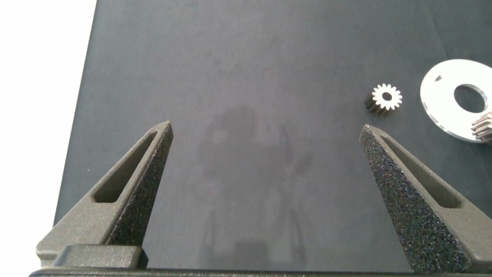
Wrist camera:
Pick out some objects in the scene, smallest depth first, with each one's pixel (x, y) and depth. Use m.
- small metal gear: [482, 128]; 0.346 m
- small metal gear: [384, 98]; 0.366 m
- silver metal ring: [438, 86]; 0.383 m

